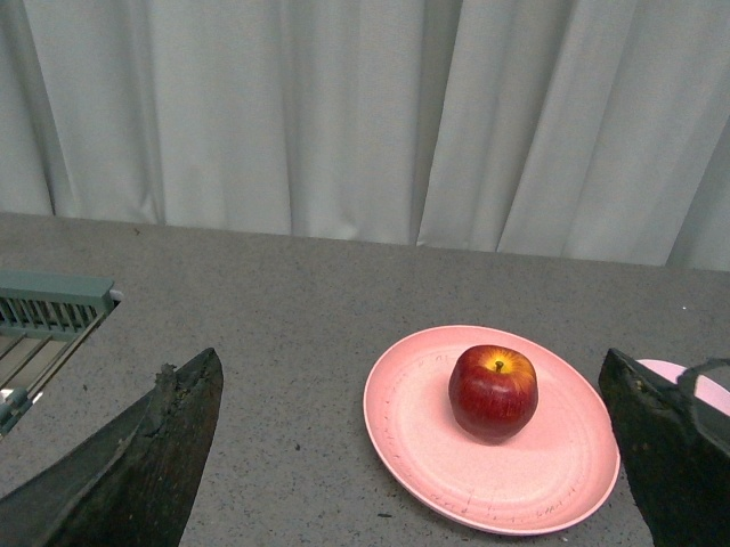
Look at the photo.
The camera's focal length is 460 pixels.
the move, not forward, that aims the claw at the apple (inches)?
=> right by 3.8, down by 7.7
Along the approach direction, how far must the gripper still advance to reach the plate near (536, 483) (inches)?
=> 6.5
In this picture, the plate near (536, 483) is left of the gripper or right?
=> right
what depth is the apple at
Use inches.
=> 14.9
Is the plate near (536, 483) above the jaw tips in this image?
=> no
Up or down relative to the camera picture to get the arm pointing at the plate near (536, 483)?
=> down
